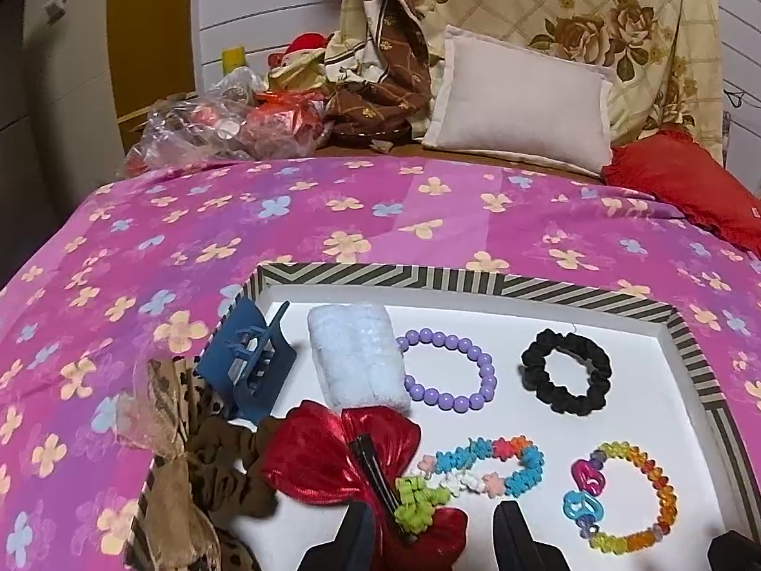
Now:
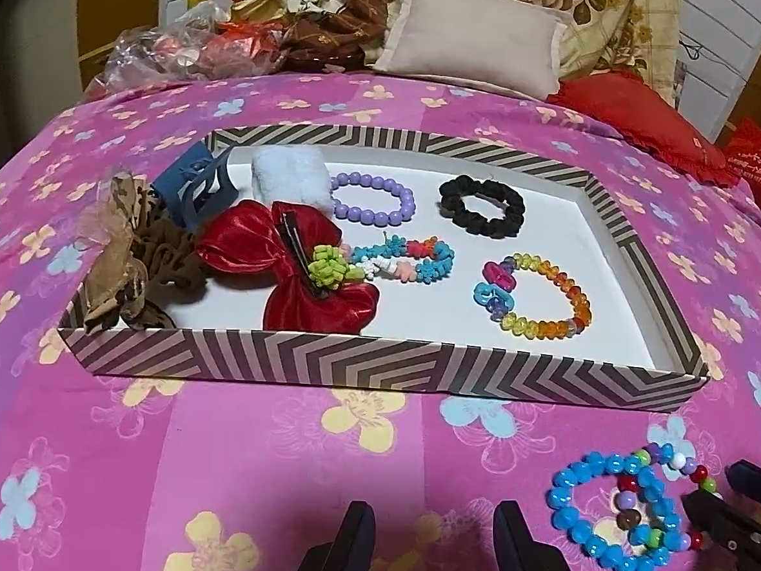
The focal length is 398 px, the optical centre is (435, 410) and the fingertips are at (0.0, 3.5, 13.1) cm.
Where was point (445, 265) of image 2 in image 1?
[535, 476]
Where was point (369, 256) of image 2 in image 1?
[454, 467]
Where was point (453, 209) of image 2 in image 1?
[537, 382]
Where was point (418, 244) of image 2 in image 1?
[505, 444]
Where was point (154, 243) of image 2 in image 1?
[211, 464]
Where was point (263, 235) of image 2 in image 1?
[337, 460]
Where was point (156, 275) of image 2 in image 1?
[220, 508]
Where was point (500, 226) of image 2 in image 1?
[588, 401]
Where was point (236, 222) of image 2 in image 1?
[303, 440]
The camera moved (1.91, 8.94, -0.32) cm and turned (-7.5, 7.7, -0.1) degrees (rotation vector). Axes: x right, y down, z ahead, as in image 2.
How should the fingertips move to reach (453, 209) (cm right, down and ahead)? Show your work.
Same point in image 1: (537, 382)
Lens distortion: too large to triangulate
Depth by eye ≈ 24.8 cm
Right of the camera ≈ 1.2 cm
Down from the camera ≈ -13.8 cm
Offset = (right, down, depth) − fingertips = (1.2, -13.8, 24.8) − (0.0, 3.5, 13.1) = (1.2, -17.3, 11.7) cm
Would the fingertips close on that exact spot? no
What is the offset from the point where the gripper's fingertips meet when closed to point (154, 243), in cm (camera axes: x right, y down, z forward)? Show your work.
Same point in image 1: (211, 464)
Lens distortion: too large to triangulate
Depth by eye ≈ 15.0 cm
Right of the camera ≈ -14.2 cm
Down from the camera ≈ -8.4 cm
Offset = (right, down, depth) − fingertips = (-14.2, -8.4, 15.0) − (0.0, 3.5, 13.1) = (-14.2, -11.9, 1.9) cm
Would the fingertips close on that exact spot? no
